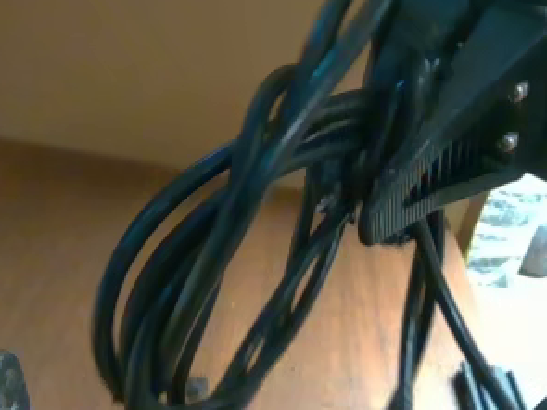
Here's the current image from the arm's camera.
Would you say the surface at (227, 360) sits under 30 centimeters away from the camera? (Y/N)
N.

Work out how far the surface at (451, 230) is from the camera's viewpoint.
93.9 centimeters.

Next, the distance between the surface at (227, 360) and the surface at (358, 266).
25.0 centimeters.

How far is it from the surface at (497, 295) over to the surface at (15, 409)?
229.7 centimeters.

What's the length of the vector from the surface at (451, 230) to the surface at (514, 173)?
76.6 centimeters.

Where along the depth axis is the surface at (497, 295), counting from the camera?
219.6 centimeters.

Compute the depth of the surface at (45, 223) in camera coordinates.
76.5 centimeters.

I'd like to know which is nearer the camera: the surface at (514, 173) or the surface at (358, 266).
The surface at (514, 173).

